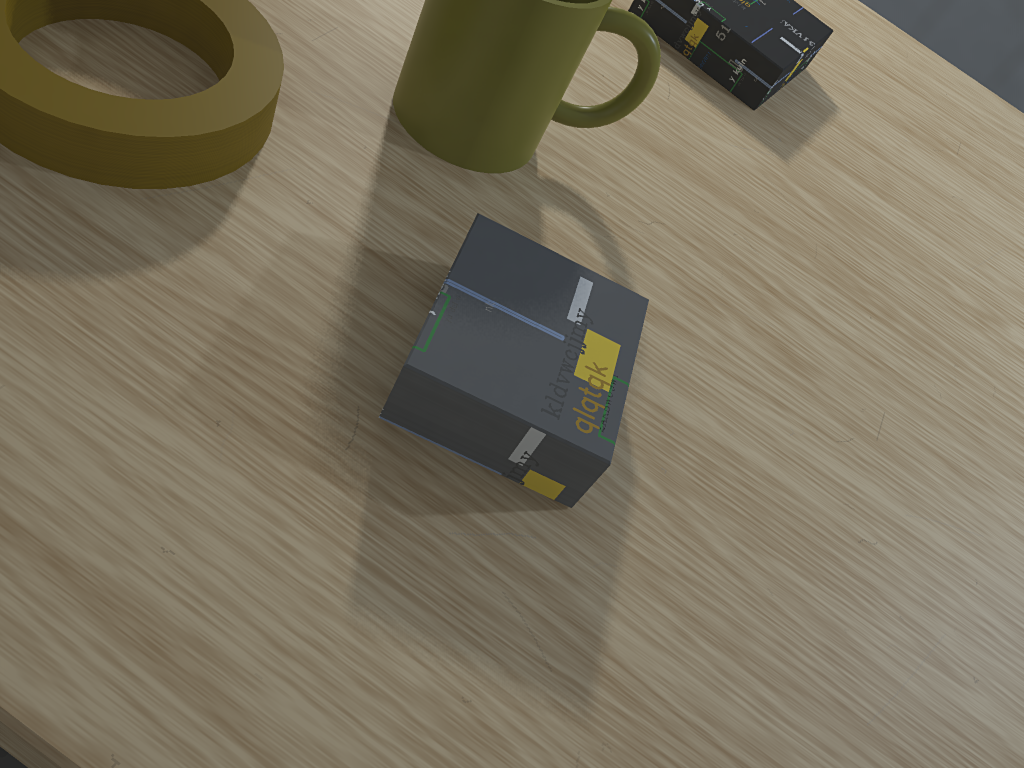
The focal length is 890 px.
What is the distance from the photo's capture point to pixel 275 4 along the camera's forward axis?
15.97 inches

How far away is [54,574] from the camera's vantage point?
0.752ft

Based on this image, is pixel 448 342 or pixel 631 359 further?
pixel 631 359

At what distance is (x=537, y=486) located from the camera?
0.981ft

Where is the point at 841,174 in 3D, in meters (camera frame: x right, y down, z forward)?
(0.191, -0.121, 0.516)

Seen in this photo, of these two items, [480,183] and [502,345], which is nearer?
[502,345]

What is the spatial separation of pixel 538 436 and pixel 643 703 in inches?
3.44

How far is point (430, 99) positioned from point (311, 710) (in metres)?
0.246

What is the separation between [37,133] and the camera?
11.51 inches

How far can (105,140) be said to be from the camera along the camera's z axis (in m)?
0.294

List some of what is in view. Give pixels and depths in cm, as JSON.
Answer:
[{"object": "mug", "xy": [509, 76], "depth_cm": 35.3}]

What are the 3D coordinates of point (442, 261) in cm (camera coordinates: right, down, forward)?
(-2.7, -4.8, 35.0)

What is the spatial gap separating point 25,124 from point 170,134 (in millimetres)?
45

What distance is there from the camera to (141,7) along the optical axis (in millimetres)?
356

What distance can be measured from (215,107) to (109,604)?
17.8 cm

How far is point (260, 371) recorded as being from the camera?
288 mm

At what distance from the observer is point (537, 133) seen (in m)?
0.389

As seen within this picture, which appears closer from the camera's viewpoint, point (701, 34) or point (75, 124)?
point (75, 124)
